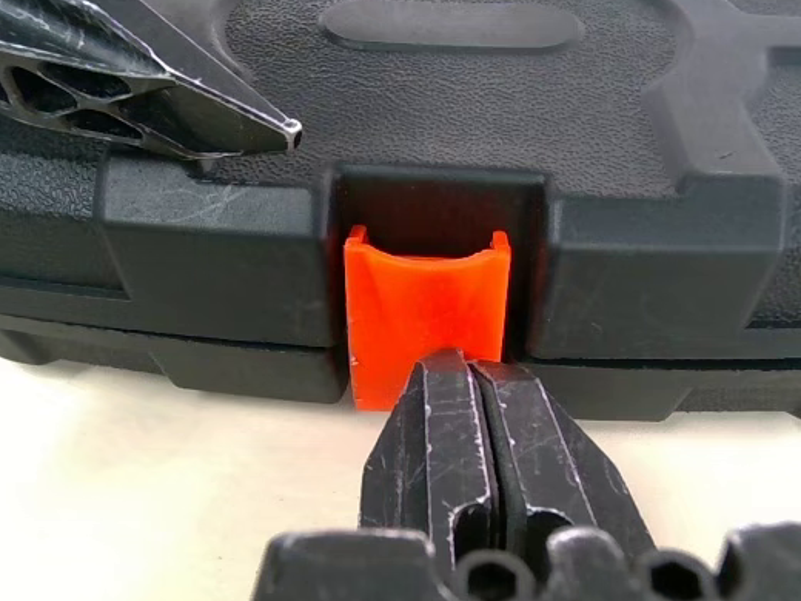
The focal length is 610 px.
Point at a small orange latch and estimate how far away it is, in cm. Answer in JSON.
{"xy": [424, 312], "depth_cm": 9.7}
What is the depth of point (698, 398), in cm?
13.5
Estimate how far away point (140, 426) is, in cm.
13.9
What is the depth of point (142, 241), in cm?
9.9
